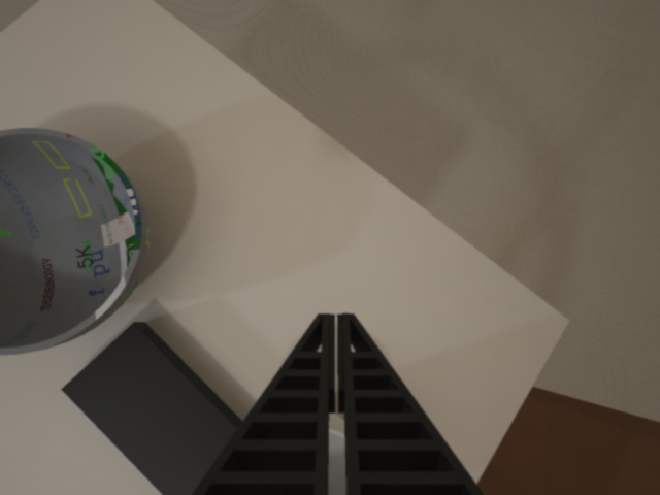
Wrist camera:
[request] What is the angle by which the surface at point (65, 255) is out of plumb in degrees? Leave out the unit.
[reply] 90
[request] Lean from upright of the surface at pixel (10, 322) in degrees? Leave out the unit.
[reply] 38
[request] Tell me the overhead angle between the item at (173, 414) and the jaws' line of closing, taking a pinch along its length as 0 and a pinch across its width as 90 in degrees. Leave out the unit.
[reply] 44
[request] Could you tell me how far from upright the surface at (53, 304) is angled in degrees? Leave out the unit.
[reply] 55
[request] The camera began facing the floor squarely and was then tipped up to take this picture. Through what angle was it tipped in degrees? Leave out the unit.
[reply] 12
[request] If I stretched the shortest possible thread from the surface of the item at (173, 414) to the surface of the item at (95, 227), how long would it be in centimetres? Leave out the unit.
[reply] 1.6
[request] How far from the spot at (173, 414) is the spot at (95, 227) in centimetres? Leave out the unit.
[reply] 16.3
